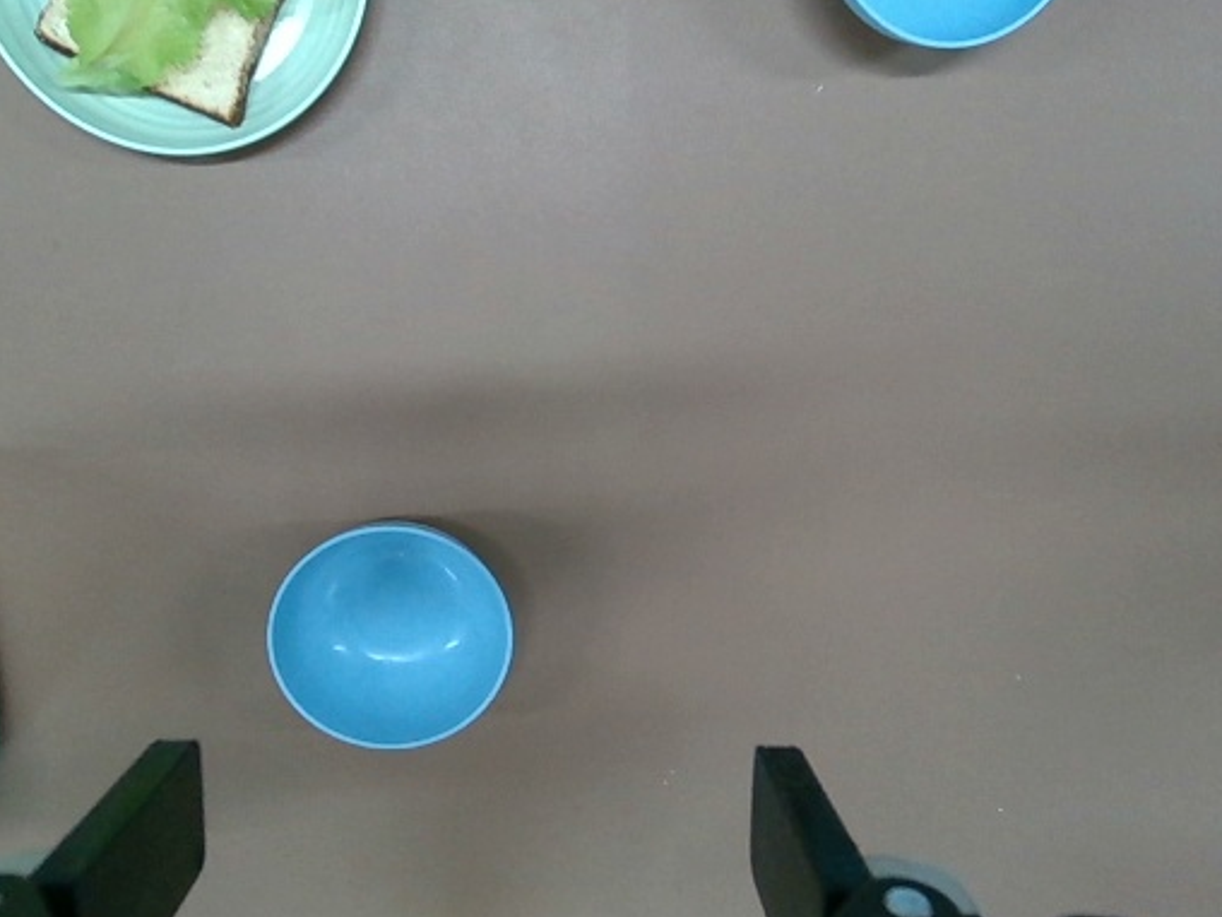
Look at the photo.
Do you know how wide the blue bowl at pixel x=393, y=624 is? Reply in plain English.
The blue bowl at pixel x=393, y=624: about 13.5 centimeters.

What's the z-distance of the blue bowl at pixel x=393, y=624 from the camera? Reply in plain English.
56.1 centimeters from the camera.

